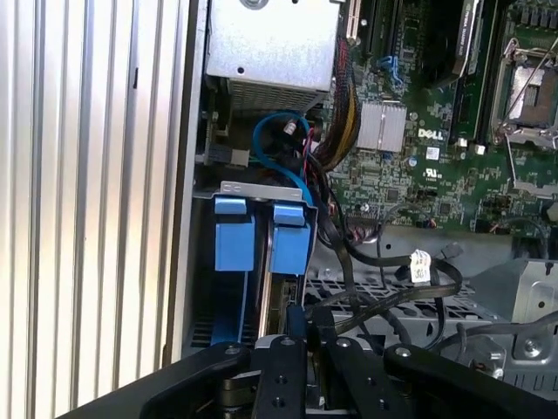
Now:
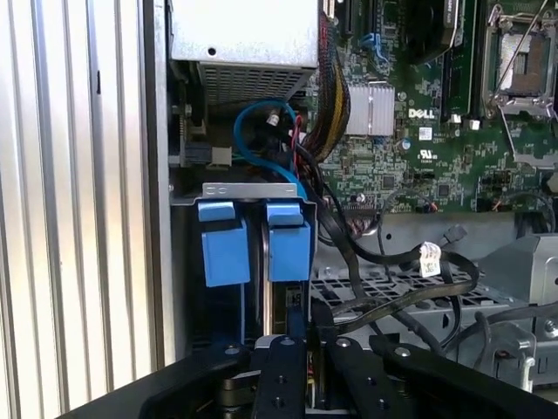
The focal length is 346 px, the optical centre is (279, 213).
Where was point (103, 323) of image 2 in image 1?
[116, 297]
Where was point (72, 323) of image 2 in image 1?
[89, 294]
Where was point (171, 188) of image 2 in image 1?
[194, 182]
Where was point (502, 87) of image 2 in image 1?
[511, 117]
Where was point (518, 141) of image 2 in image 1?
[522, 169]
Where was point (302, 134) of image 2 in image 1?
[314, 144]
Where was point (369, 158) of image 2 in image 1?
[376, 171]
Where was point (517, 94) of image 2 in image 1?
[525, 124]
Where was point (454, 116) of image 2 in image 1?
[461, 140]
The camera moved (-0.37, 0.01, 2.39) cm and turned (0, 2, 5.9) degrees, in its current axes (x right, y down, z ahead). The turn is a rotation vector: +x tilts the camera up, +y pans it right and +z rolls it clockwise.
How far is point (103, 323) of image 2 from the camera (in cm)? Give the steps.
Same point in image 1: (116, 297)
Lens distortion: small
Corrected for the turn = (116, 297) rotated by (0, -2, -5.9) degrees = (111, 316)
Disparity in x = 111 - 103 = 8 px, too small to triangulate
Depth ≈ 31.1 cm
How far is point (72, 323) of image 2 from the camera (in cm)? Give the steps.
Same point in image 1: (89, 294)
Lens distortion: small
Corrected for the turn = (89, 294) rotated by (0, -2, -5.9) degrees = (83, 316)
Disparity in x = 83 - 72 = 11 px
Pixels from centre = 83 - 279 = -196 px
Depth = (focal length · move right - pixels from centre · move ahead) / disparity = (346 · (-0.37) - (-196) · 2.39) / 11 = (-128.02 - (-468.44)) / 11 = 340.42 / 11 = 30.9 cm
